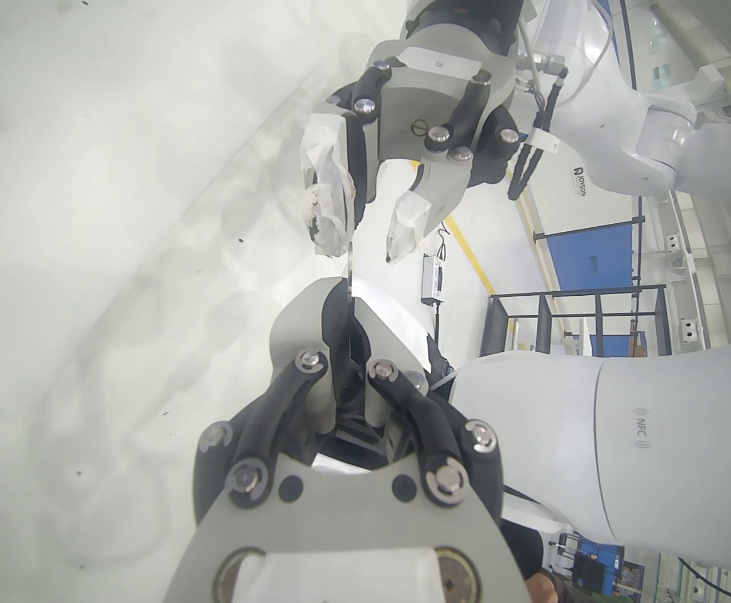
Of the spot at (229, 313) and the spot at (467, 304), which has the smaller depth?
the spot at (229, 313)
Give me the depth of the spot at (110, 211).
12.1 centimeters
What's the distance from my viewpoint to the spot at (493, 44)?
13.5 centimeters
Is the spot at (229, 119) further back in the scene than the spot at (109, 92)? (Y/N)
Y
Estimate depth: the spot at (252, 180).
17.7 centimeters
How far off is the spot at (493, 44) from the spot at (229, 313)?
21.0 centimeters
